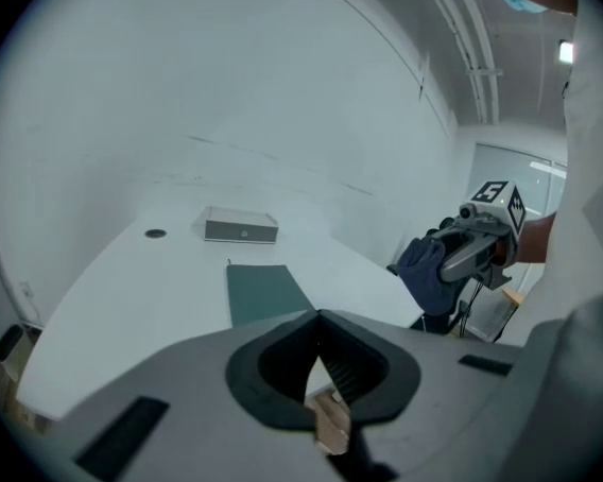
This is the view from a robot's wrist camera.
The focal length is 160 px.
Prompt: Is it the case that the point at (270,206) lies farther from the camera than the point at (185,264)? Return JSON.
Response: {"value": true}

Prompt: Is it the case that the point at (411,116) lies farther from the camera than the point at (238,152)? Return JSON.
Response: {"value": true}

Prompt: Is it the case that the point at (417,124) lies farther from the camera than the point at (306,333)? Return JSON.
Response: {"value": true}

